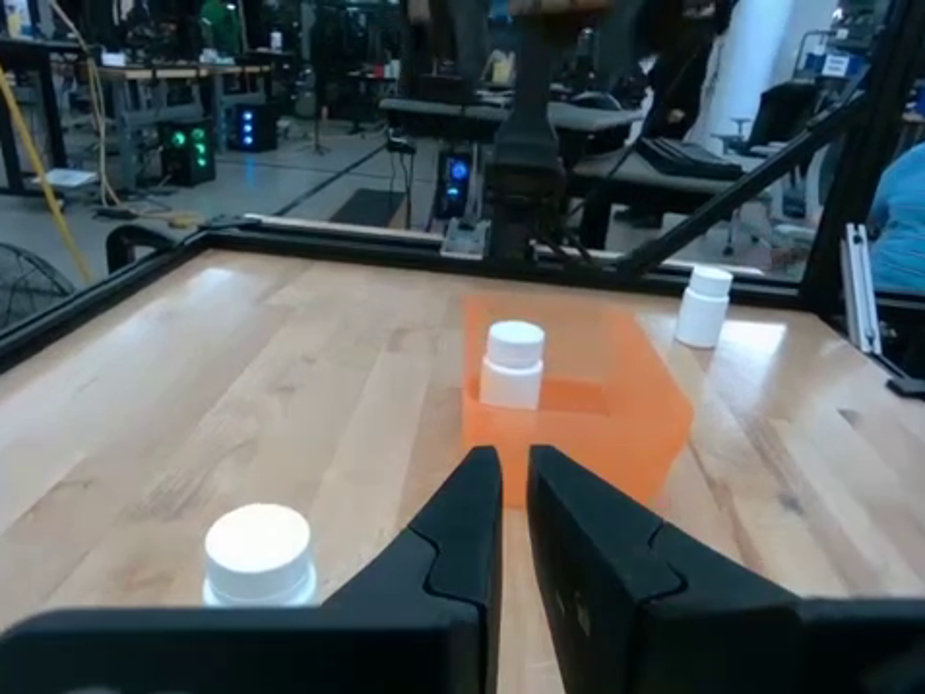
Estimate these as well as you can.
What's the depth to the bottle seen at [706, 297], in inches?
The bottle seen at [706, 297] sits about 23.0 in away.
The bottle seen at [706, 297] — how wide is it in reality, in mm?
I'd estimate 42 mm.
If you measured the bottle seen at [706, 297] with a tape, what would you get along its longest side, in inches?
around 3.0 in
